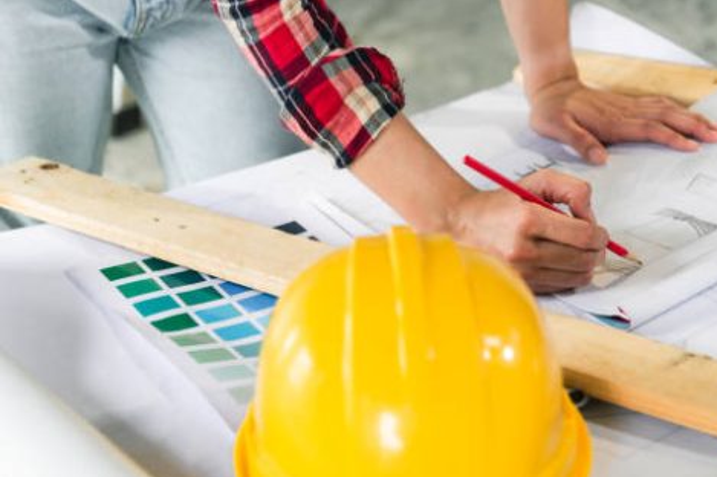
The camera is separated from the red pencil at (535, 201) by one hundred fourteen centimetres.
